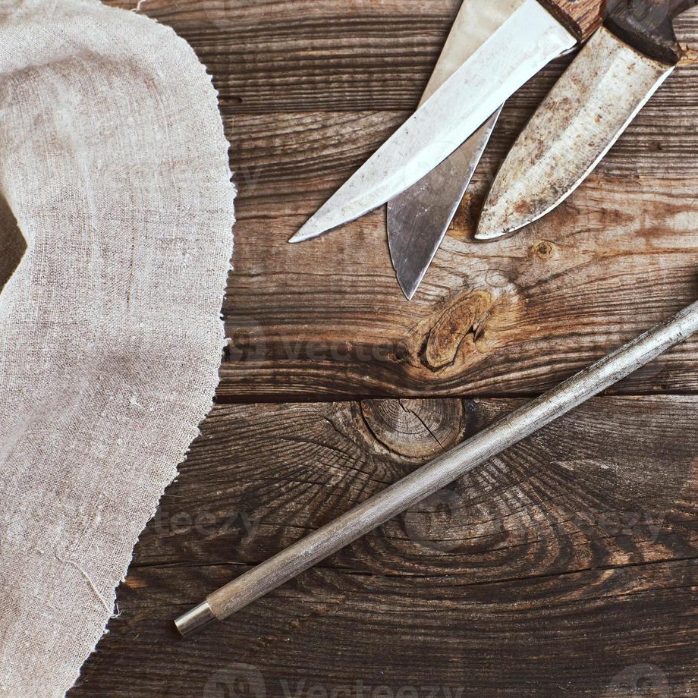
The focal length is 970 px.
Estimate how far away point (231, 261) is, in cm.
38.5
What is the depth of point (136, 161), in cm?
37.4
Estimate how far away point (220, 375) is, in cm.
38.0
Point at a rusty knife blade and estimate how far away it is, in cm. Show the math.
Position in the image: (570, 131)
Edge pixels: (483, 238), (637, 51)
Size in the image = √((637 − 483)² + (238 − 51)²) = 242 px
Physical size ≈ 9.3 cm
Distance from the camera = focal length × physical size / size in the image = 970 × 9.3 / 242 = 37.3 cm
